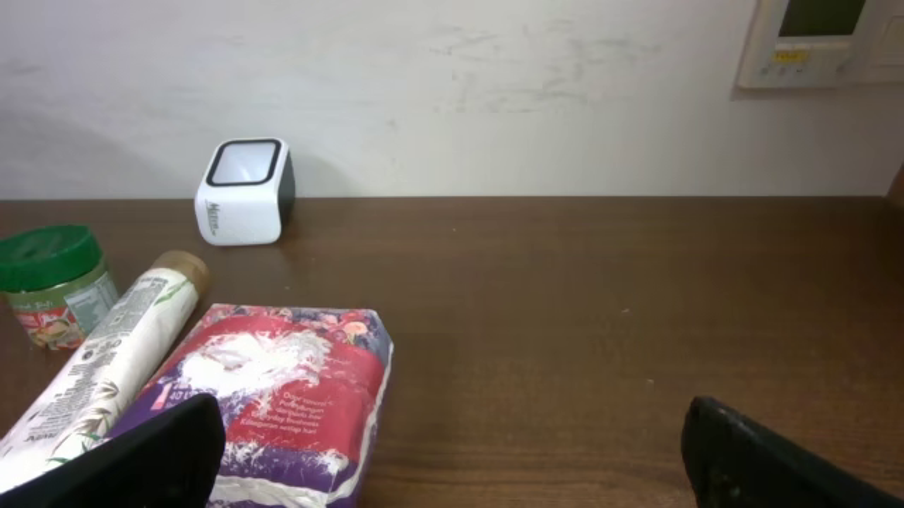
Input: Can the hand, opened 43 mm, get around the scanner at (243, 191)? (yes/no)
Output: No.
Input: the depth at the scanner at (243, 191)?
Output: I'd say 49.5 cm.
